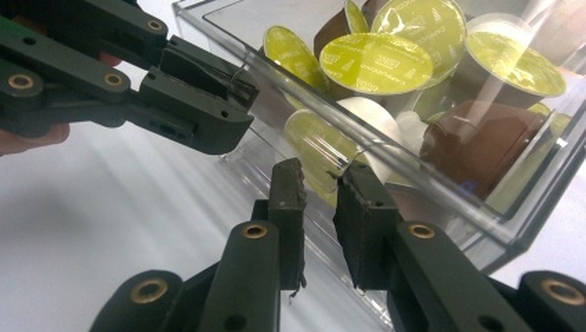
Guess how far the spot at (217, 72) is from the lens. About 4.6 inches
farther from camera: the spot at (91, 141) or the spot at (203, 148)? The spot at (91, 141)
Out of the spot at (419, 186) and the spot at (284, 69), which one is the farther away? The spot at (284, 69)
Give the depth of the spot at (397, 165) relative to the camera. About 3.2 inches
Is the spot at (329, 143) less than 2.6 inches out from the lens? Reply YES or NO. NO
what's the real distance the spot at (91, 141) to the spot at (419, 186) About 9.8 inches
